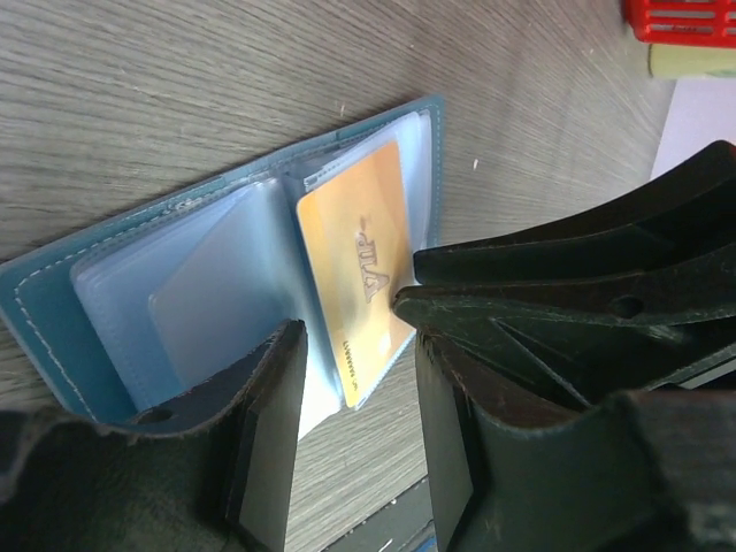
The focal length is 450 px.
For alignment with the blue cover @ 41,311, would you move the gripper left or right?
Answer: Left.
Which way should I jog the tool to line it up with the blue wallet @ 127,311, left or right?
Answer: Left.
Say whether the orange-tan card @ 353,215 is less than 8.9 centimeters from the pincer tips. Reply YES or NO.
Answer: YES.
